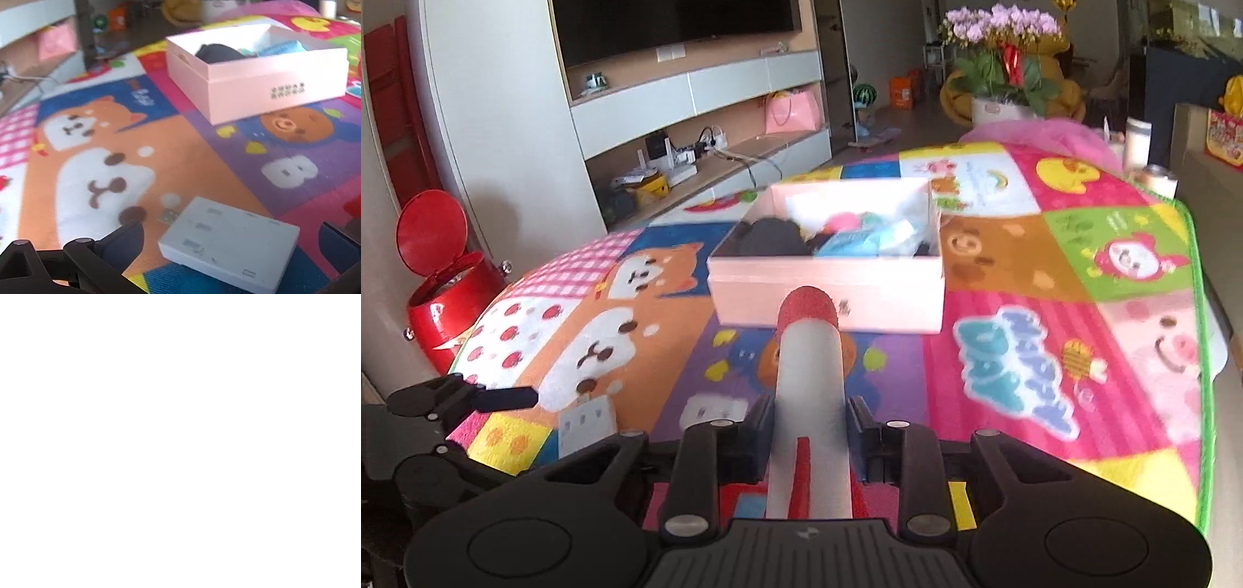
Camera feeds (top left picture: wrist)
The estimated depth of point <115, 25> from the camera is 400.1 cm.
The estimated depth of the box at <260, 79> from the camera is 29.4 cm.
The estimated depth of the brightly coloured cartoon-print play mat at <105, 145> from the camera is 30.9 cm.
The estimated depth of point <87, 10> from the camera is 245.2 cm.
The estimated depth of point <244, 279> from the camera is 13.3 cm.
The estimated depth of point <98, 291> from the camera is 6.9 cm.
